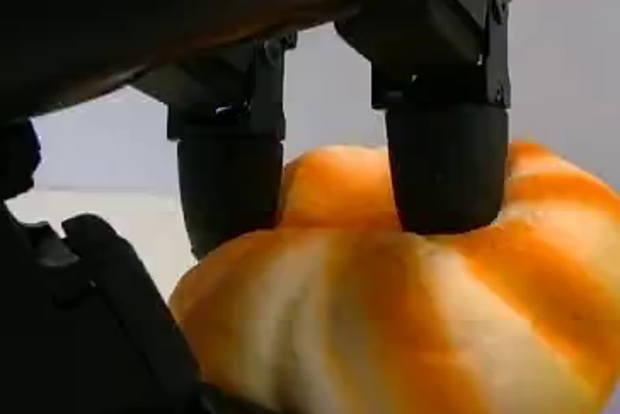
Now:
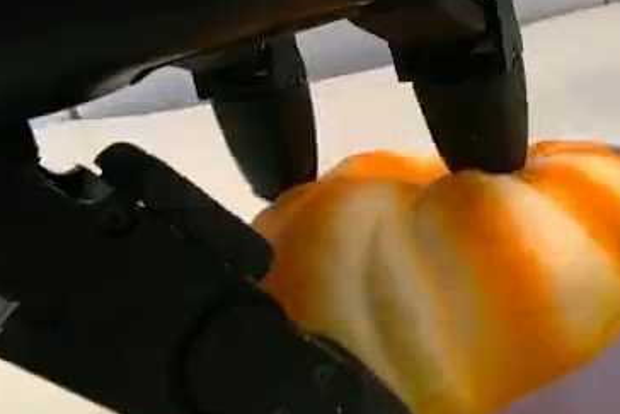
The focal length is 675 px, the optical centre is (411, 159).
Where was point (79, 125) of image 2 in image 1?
hidden
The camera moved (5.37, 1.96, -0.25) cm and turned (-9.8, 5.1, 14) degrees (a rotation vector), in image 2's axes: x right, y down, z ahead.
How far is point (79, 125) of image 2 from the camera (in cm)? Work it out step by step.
Same point in image 1: hidden, so can't triangulate
Depth ≈ 48.6 cm
